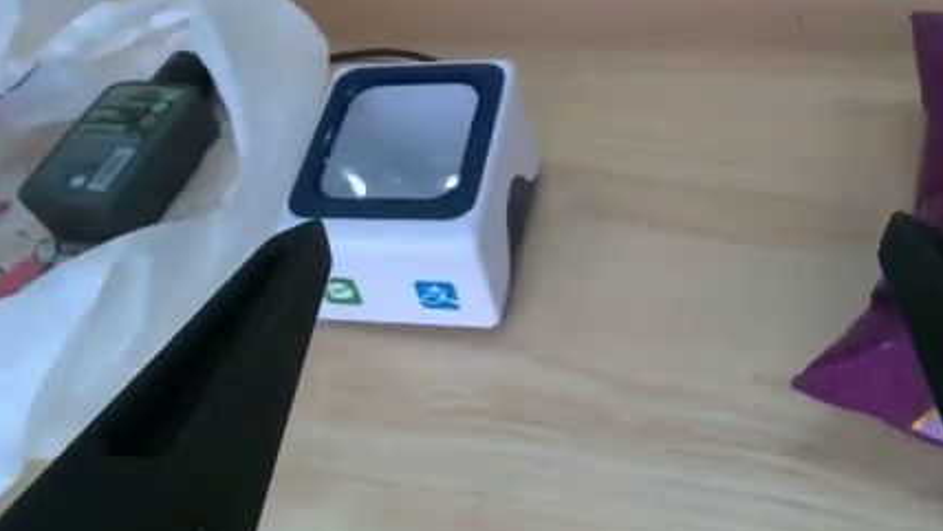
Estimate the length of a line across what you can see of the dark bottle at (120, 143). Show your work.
Real size ≈ 7.5 cm
Edge pixels: (84, 111), (178, 195)
Size in pixels = sqrt((178 - 84)^2 + (195 - 111)^2) = 126 px
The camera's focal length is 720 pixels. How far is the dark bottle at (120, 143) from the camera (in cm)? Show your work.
Distance from the camera = focal length * real size / size in pixels = 720 * 7.5 / 126 = 42.9 cm
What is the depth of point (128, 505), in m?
0.07
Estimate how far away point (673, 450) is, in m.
0.28
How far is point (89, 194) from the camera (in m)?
0.37
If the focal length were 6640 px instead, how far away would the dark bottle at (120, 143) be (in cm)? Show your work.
Distance from the camera = focal length * real size / size in pixels = 6640 * 7.5 / 126 = 395.2 cm
